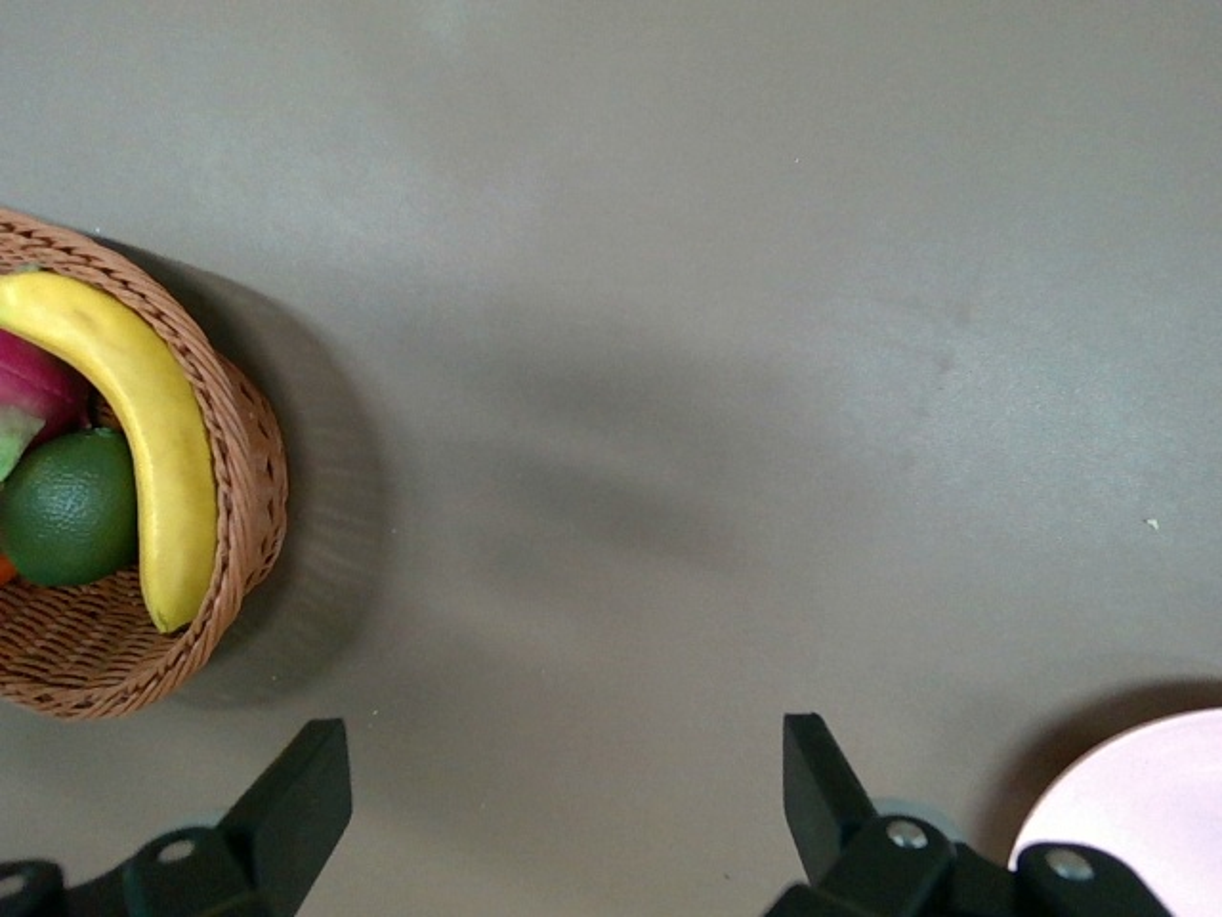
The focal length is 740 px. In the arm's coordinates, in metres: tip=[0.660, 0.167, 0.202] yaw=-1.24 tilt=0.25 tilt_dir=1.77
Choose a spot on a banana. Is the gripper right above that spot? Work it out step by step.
Banana: at (79, 323)
Spot straight below the gripper: (692, 549)
Gap right in the image ≈ -0.278 m
Gap up in the image ≈ 0.111 m
Image right, in the arm's axes = (cos(yaw), sin(yaw)) = (cos(-1.24), sin(-1.24)) = (0.325, -0.946)
Image up, in the arm's axes = (-sin(yaw), cos(yaw)) = (0.946, 0.325)
Move = gap right · image right + gap up · image up = -0.278 · (0.325, -0.946) + 0.111 · (0.946, 0.325) = (0.015, 0.299) m
Target = tip + move = (0.660, 0.167) + (0.015, 0.299) = (0.675, 0.466) m
Length of the move = √(0.015² + 0.299²) = 0.299 m
Lined up (within 0.02 m)? 0.299 ≥ 0.02, so no
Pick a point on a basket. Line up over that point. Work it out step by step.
Basket: at (83, 650)
Spot straight below the gripper: (692, 549)
Gap right in the image ≈ -0.331 m
Gap up in the image ≈ -0.061 m
Image right, in the arm's axes = (cos(yaw), sin(yaw)) = (cos(-1.24), sin(-1.24)) = (0.325, -0.946)
Image up, in the arm's axes = (-sin(yaw), cos(yaw)) = (0.946, 0.325)
Move = gap right · image right + gap up · image up = -0.331 · (0.325, -0.946) + (-0.061) · (0.946, 0.325) = (-0.165, 0.293) m
Target = tip + move = (0.660, 0.167) + (-0.165, 0.293) = (0.495, 0.460) m
Length of the move = √((-0.165)² + 0.293²) = 0.336 m
Lined up to begin with (within 0.02 m)? 0.336 ≥ 0.02, so no
